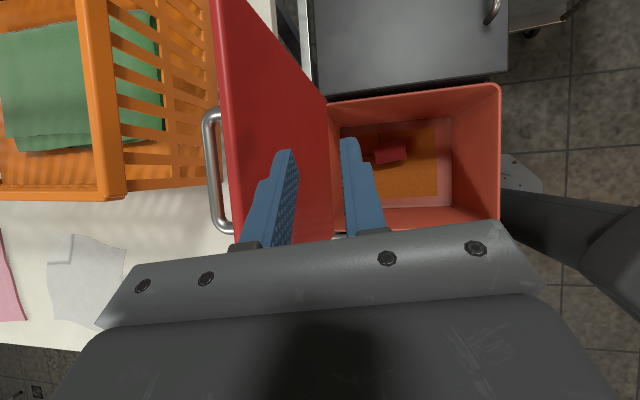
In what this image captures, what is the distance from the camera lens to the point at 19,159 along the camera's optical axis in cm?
52.0

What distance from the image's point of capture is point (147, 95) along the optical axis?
1.367ft

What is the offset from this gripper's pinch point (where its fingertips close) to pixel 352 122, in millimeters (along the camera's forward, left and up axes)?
(543, -92, 192)

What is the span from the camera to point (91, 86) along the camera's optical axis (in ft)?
0.79

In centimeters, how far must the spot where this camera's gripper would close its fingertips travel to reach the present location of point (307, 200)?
18.3

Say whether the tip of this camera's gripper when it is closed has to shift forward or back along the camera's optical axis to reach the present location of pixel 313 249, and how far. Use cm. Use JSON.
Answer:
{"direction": "back", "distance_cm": 8.3}

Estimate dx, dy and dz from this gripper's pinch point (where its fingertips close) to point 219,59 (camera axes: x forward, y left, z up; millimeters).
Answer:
(14, 67, 69)

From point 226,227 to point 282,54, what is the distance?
19.2 cm

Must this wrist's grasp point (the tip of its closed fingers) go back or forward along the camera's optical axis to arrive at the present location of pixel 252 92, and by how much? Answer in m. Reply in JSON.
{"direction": "forward", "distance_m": 0.047}

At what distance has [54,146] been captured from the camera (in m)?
0.47

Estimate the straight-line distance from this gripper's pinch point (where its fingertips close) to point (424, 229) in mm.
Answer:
97

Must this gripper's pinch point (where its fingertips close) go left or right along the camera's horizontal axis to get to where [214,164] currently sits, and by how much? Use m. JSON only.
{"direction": "left", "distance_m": 0.090}

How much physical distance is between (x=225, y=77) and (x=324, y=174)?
28.3 centimetres

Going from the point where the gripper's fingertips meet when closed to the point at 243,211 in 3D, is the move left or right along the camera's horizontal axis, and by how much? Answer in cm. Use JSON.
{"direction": "left", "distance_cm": 5.5}

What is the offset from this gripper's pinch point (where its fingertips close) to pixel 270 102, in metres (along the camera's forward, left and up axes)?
(0.079, 0.045, 0.065)

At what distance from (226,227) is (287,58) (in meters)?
0.20

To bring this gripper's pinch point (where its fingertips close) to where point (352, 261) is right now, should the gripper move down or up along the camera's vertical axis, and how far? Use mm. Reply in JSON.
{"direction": "down", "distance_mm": 42}

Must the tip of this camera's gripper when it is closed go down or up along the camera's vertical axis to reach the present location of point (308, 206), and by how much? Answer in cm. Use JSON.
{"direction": "down", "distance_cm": 3.5}

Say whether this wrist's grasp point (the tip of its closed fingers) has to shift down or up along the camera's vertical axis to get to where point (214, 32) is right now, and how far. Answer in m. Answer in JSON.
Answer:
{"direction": "up", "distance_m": 0.086}

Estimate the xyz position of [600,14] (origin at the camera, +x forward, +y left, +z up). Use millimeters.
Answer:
(1005, -1141, 755)
